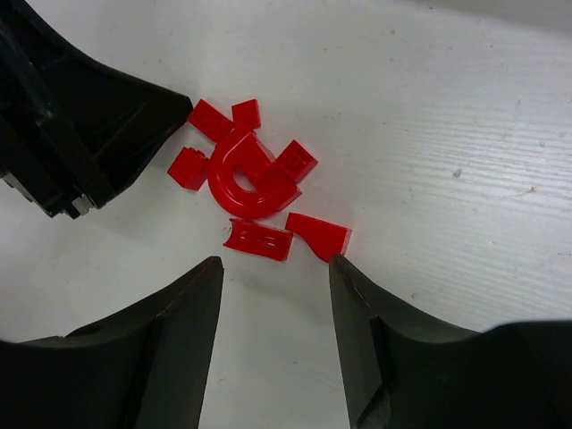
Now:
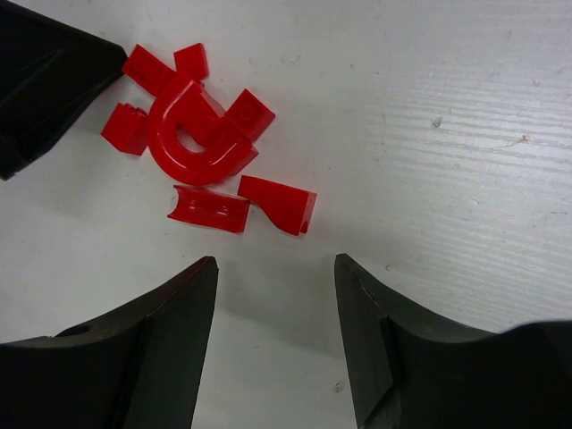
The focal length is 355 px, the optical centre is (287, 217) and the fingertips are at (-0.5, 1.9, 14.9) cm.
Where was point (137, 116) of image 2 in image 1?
[199, 158]
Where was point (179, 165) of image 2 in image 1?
[234, 202]
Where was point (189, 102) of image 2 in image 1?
[245, 149]
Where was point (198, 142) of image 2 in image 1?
[252, 182]
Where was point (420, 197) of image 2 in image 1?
[442, 236]
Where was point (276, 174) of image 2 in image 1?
[318, 211]
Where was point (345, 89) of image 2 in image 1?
[378, 142]
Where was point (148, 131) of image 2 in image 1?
[209, 172]
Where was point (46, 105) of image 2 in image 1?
[131, 150]
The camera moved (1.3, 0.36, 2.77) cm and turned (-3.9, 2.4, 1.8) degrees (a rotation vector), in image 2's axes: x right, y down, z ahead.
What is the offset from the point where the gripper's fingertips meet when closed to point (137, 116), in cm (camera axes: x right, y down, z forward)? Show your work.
Match in image 1: (199, 158)
Lens distortion: small
With the camera's turn undone = (199, 158) rotated by (3.9, -2.4, -1.8) degrees = (179, 135)
Shift in x = 179 - 137 = 42 px
Pixels from centre = 179 - 287 = -108 px
Depth = (focal length × move right - pixels from centre × move ahead) / shift = (355 × 1.3 - (-108) × 2.77) / 42 = (461.5 - (-299.16)) / 42 = 760.66 / 42 = 18.1 cm
Right of the camera ≈ -7.8 cm
Down from the camera ≈ -5.2 cm
From the fingertips = (right, down, depth) - fingertips = (-7.8, -5.2, 18.1) - (-0.5, 1.9, 14.9) = (-7.3, -7.1, 3.2) cm
Between the fingers? no
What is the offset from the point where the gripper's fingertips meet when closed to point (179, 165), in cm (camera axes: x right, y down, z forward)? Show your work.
Match in image 1: (234, 202)
Lens distortion: small
With the camera's turn undone = (234, 202) rotated by (3.9, -2.4, -1.8) degrees = (218, 179)
Shift in x = 218 - 179 = 39 px
Pixels from centre = 218 - 287 = -69 px
Depth = (focal length × move right - pixels from centre × move ahead) / shift = (355 × 1.3 - (-69) × 2.77) / 39 = (461.5 - (-191.13)) / 39 = 652.63 / 39 = 16.7 cm
Right of the camera = (x - centre x) × depth / focal length = (179 - 287) × 16.7 / 355 = -5.1 cm
Down from the camera = (y - centre y) × depth / focal length = (165 - 217) × 16.7 / 355 = -2.4 cm
From the fingertips = (right, down, depth) - fingertips = (-5.1, -2.4, 16.7) - (-0.5, 1.9, 14.9) = (-4.6, -4.3, 1.8) cm
Between the fingers? no
